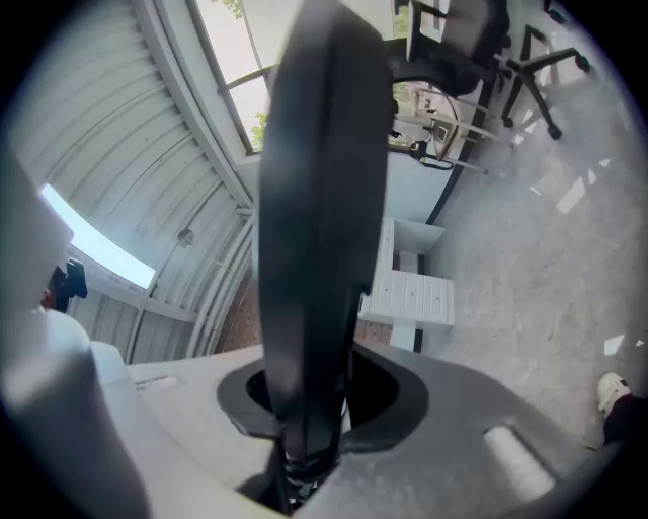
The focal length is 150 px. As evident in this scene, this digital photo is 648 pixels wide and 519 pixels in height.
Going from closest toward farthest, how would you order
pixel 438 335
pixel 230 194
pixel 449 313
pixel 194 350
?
pixel 449 313
pixel 438 335
pixel 194 350
pixel 230 194

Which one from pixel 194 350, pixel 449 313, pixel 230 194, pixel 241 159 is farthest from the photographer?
pixel 230 194

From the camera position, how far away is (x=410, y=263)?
1911mm

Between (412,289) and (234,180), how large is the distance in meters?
2.52

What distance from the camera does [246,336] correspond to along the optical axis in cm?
174.0

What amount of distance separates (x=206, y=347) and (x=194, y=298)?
2.168ft

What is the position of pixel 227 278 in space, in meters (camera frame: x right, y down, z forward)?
(-1.316, 0.234, 1.857)

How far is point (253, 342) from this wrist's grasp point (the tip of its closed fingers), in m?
2.06

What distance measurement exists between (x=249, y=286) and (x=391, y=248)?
1.92 m

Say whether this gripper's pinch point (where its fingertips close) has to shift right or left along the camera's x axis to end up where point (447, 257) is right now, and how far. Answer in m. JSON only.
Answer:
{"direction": "right", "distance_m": 1.244}

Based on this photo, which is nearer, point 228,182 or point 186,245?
point 186,245

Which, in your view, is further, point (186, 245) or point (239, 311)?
point (239, 311)

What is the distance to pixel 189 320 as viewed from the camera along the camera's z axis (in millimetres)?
1466

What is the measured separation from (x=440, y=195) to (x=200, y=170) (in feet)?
9.58

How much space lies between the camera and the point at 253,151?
5.778 ft

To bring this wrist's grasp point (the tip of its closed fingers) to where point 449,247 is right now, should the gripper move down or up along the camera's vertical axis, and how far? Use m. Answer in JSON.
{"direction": "up", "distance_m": 0.185}

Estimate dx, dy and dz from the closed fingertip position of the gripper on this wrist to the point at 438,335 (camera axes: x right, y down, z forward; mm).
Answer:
(1082, 647, 1062)

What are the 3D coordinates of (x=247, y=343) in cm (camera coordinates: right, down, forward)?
(-98.5, 104.7, 169.5)

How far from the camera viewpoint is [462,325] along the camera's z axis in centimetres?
88.1

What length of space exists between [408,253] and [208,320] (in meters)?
2.82

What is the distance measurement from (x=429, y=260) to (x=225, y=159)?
2.95 metres

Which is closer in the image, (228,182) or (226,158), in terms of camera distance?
(226,158)

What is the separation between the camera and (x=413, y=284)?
1175 mm

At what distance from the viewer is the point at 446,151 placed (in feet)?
2.33

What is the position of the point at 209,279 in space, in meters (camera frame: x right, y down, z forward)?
(-1.665, 0.264, 1.890)

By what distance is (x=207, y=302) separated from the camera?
1568 mm

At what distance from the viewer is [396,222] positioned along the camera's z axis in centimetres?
153.3
